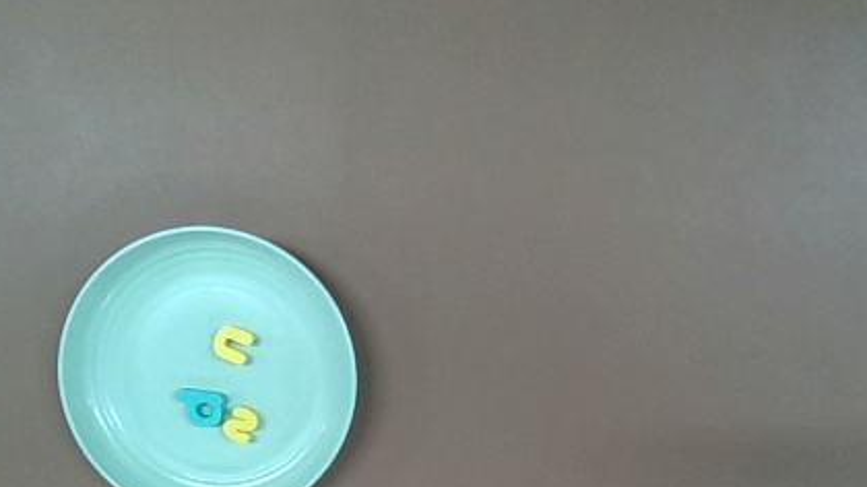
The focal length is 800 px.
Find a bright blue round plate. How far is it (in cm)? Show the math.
Pixel: (145, 320)
Edges: (58, 375), (356, 375)
Size in pixels = 356 - 58 = 298 px
Physical size ≈ 19.7 cm
Depth = focal length · physical size / size in pixels = 800 · 19.7 / 298 = 52.9 cm
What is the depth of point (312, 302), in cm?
52.7
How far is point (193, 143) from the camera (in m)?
0.528
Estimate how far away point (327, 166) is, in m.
0.529
